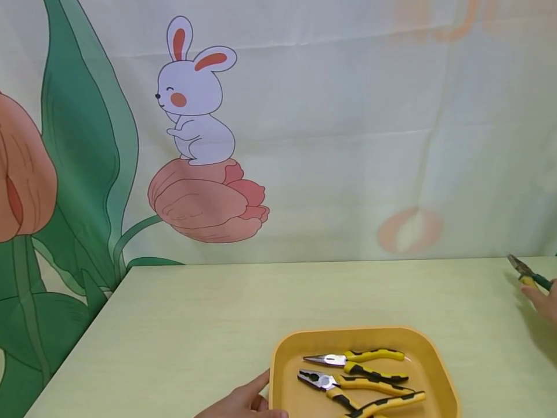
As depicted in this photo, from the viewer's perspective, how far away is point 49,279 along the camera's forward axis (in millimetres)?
556

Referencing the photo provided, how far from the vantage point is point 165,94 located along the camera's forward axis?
492mm

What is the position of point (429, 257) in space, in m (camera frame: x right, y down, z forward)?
(0.345, 0.122, 0.693)

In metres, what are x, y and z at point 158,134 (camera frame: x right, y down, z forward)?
(-0.200, -0.139, 0.530)

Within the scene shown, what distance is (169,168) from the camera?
0.58 meters

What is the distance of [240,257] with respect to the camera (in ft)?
2.39

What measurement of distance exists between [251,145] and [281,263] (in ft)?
1.12

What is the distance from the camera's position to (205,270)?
2.444 ft

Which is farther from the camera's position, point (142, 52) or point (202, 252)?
point (202, 252)

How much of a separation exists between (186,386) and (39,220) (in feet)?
1.28

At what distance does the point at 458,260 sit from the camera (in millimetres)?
693

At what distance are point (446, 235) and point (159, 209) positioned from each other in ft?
1.99

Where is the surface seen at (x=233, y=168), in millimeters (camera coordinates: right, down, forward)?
(-82, -83, 570)

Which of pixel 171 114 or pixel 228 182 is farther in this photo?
pixel 228 182

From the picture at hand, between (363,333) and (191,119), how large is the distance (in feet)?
1.57

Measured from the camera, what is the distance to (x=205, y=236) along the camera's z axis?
27.05 inches

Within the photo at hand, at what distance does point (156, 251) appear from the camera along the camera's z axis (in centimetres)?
73.2

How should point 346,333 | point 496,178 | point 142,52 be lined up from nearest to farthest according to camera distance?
1. point 142,52
2. point 346,333
3. point 496,178

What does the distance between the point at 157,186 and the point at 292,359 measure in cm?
42.1

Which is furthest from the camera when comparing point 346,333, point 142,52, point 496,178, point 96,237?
point 96,237

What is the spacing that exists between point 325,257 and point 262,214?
195mm

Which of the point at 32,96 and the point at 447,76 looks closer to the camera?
the point at 447,76

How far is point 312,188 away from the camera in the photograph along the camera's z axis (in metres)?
0.59
